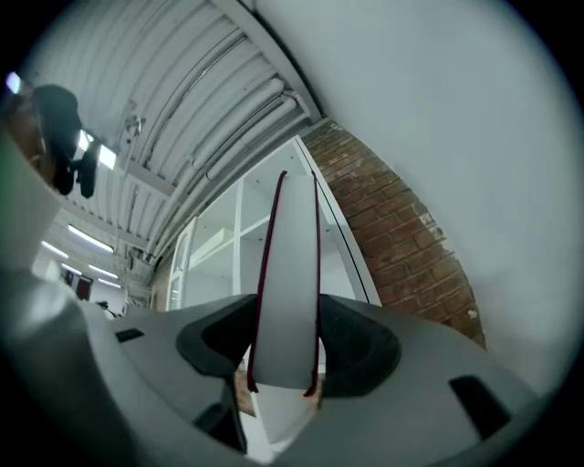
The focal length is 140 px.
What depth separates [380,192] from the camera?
1.730ft

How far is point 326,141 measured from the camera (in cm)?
86.7

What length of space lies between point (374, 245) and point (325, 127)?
40.21 inches

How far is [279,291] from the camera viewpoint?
98 mm

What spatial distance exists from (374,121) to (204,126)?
1.53m

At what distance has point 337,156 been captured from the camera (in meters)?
0.75

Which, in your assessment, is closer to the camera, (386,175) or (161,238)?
(386,175)

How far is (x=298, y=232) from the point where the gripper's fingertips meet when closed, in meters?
0.05

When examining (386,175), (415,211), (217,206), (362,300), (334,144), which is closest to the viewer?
(362,300)

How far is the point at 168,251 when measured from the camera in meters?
2.25

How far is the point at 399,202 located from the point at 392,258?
0.765ft

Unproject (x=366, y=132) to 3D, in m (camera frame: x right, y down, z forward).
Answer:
(0.396, -0.507, 0.578)

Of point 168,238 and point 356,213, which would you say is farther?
point 168,238

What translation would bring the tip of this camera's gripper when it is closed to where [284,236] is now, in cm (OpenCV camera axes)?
(0.2, -4.7, 0.8)

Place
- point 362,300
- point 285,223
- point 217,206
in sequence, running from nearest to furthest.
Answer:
1. point 285,223
2. point 362,300
3. point 217,206

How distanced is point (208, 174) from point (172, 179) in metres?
0.87

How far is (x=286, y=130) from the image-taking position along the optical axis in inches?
39.15

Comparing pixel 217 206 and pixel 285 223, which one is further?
pixel 217 206

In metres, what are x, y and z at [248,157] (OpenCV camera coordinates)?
(-0.375, -0.659, 1.141)

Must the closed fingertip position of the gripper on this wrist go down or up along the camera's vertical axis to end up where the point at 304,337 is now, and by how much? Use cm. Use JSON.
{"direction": "down", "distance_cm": 2.3}

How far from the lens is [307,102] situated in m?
0.94

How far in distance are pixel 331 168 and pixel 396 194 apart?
0.39 meters

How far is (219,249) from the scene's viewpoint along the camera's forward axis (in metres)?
0.46

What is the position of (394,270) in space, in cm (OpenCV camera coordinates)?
(35.8, 13.9, 39.8)

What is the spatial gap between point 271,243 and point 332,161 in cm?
81.2

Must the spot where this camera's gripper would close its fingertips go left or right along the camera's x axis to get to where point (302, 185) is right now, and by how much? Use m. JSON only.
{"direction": "right", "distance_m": 0.020}

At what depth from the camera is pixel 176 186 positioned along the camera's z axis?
1.57 meters
